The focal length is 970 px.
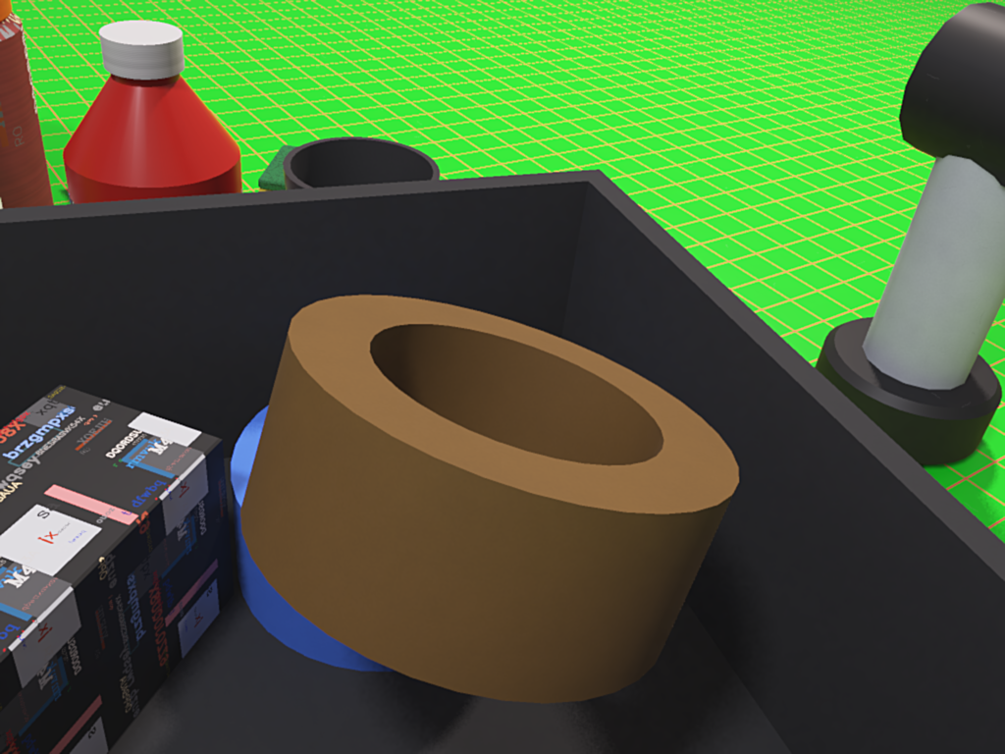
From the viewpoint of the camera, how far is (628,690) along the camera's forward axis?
1.106 feet

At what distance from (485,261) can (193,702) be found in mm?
201

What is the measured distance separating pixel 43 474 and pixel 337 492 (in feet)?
0.446

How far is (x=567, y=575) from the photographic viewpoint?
7.61 inches

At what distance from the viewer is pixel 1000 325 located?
588mm

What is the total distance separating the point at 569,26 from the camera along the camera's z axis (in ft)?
3.328

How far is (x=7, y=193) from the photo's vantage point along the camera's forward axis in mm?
487

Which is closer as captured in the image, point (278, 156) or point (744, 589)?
point (744, 589)

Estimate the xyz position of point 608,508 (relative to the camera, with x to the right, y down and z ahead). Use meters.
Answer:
(0.021, 0.026, 0.190)

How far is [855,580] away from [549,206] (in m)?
0.194

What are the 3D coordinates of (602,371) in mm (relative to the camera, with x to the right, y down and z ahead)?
(28, -2, 274)

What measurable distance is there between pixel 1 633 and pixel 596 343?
251 mm

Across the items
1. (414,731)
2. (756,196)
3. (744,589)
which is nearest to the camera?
(414,731)

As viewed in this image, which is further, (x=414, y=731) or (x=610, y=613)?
(x=414, y=731)

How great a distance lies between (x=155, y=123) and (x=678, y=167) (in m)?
0.455

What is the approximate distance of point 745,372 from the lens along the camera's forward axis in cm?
31.8

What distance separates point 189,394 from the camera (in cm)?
38.6

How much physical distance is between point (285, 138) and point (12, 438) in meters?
0.443

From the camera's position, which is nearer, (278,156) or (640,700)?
(640,700)

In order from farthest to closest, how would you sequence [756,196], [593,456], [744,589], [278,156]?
[756,196] > [278,156] > [744,589] > [593,456]

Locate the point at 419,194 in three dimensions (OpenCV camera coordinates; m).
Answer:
(-0.032, -0.070, 0.373)

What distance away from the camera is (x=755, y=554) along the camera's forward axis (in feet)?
1.073

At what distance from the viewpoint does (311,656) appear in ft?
1.092
